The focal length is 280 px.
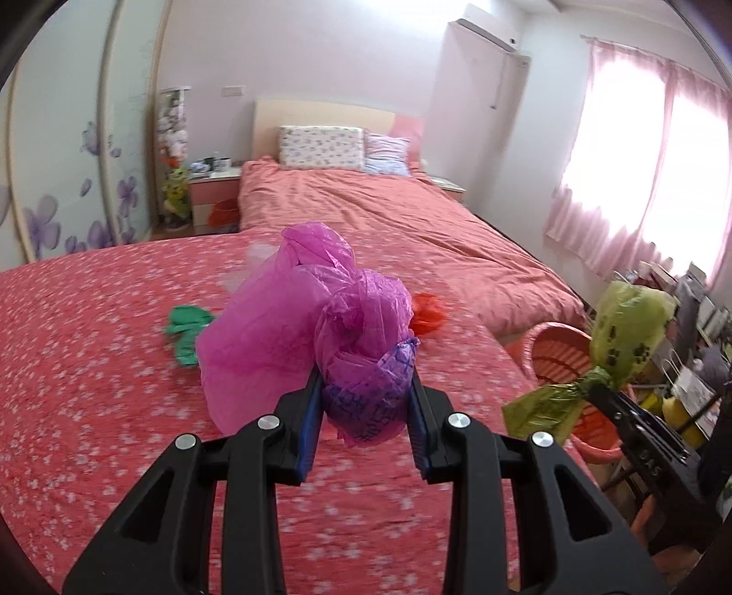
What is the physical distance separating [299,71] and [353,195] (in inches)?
50.51

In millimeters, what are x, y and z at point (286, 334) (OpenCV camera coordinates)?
(-36, 16, 124)

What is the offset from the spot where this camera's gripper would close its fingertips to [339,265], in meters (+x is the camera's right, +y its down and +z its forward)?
(-0.013, -0.052, 0.012)

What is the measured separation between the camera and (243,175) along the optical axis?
168.3cm

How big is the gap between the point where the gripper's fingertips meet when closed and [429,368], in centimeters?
18.6

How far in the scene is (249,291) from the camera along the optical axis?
138 millimetres

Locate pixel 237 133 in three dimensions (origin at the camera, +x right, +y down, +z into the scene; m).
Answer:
(-1.015, -1.317, 1.806)

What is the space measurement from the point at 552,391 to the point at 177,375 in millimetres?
340

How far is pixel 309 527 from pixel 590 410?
0.552m

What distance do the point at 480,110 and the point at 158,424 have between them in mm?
3353

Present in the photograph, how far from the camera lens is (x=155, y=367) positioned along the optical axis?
223mm

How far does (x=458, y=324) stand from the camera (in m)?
0.367

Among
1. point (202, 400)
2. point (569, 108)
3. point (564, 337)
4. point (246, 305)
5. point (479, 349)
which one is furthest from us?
point (569, 108)

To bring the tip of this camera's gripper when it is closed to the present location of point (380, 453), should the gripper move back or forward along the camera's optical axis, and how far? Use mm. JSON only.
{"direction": "forward", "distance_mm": 81}

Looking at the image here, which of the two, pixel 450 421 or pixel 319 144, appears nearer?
pixel 450 421

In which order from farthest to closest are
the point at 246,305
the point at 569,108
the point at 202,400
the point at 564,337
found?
the point at 569,108 > the point at 564,337 > the point at 202,400 > the point at 246,305

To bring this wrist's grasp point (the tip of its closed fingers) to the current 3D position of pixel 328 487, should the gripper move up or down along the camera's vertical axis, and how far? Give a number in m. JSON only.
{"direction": "down", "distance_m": 0.109}

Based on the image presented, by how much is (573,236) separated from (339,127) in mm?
2243

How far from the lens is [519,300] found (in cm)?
90.8

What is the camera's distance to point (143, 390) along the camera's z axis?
199 mm

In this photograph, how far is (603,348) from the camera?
175 millimetres

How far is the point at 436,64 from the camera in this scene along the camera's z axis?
1906 millimetres

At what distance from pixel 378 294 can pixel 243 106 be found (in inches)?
93.68

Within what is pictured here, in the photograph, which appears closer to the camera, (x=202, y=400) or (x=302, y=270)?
(x=302, y=270)

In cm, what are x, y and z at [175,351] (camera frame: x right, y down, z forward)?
(-18.4, 5.1, 22.6)

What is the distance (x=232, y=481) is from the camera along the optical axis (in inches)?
2.00
